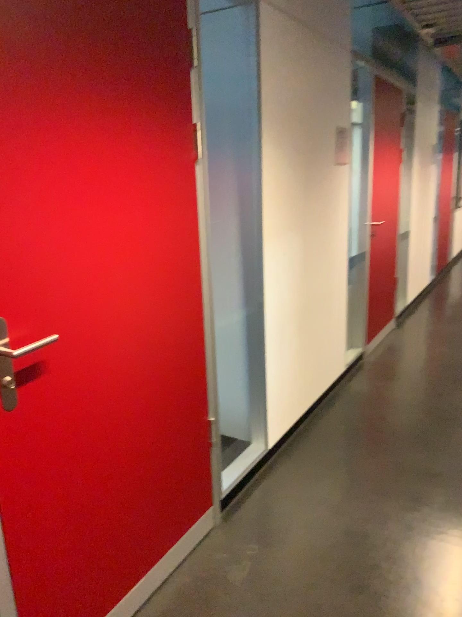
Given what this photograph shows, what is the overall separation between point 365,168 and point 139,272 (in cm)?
257

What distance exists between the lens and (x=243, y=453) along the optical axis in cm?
265

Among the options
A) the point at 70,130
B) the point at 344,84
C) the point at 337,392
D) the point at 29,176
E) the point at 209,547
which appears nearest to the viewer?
the point at 29,176

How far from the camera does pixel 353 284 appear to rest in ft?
12.1

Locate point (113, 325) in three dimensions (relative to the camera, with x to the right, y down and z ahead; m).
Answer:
(-0.35, 0.07, 1.54)

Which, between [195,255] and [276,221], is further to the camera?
[276,221]

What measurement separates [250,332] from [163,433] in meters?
0.84

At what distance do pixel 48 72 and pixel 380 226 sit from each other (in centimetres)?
337

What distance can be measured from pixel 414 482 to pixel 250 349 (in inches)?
39.1

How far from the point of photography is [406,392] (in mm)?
3434

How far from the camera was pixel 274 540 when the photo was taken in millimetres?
2088

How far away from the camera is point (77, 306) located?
1.41 meters

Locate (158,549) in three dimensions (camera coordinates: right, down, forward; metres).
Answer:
(-0.26, 0.89, 1.86)

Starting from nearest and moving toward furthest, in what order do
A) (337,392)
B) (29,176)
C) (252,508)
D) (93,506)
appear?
(29,176), (93,506), (252,508), (337,392)

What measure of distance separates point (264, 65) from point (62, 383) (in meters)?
1.62

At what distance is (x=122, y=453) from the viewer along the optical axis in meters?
1.64

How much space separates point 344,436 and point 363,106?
2220 millimetres

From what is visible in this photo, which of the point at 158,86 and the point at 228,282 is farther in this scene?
the point at 228,282

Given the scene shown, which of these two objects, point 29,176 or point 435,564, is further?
point 435,564

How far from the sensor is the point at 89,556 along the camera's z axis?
1.54m

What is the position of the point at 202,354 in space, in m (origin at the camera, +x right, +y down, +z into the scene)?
(-0.11, 0.20, 2.00)

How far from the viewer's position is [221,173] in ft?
8.05

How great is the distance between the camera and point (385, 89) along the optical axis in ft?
12.8
